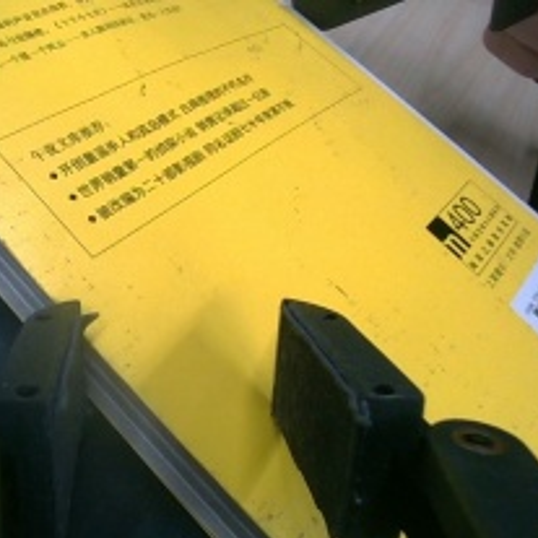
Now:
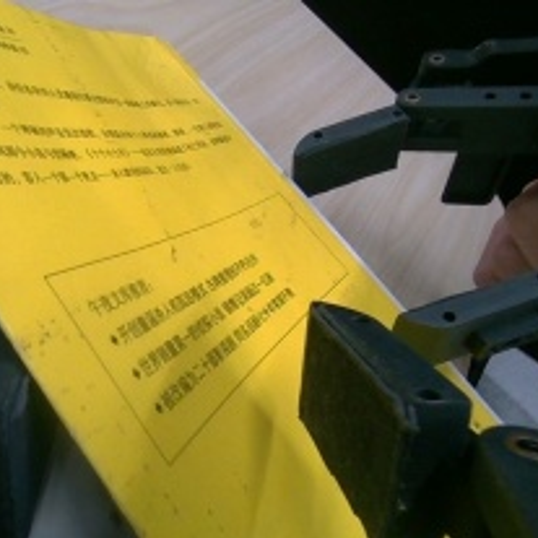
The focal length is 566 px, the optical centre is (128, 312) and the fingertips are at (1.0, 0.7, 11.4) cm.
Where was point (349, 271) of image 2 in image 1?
[362, 87]
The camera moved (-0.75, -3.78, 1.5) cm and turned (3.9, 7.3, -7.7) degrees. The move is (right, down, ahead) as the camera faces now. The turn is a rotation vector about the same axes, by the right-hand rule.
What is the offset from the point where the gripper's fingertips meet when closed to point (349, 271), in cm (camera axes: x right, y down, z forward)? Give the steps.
In image 1: (362, 87)
Lens distortion: small
Without the rotation = (362, 87) rotated by (-3.9, -7.3, 7.7) degrees = (301, 166)
Shift in y = 166 - 271 = -105 px
Pixels from centre = 166 - 312 = -146 px
Depth = (focal length × move down - pixels from centre × move ahead) / shift = (566 × (-3.78) - (-146) × 1.5) / (-105) = (-2139.48 - (-219)) / (-105) = -1920.48 / (-105) = 18.3 cm
Right of the camera = (x - centre x) × depth / focal length = (349 - 128) × 18.3 / 566 = 7.1 cm
Down from the camera = (y - centre y) × depth / focal length = (271 - 312) × 18.3 / 566 = -1.3 cm
Offset = (right, down, depth) - fingertips = (7.1, -1.3, 18.3) - (1.0, 0.7, 11.4) = (6.1, -2.0, 6.9) cm
Would closing now pinch that exact spot? no
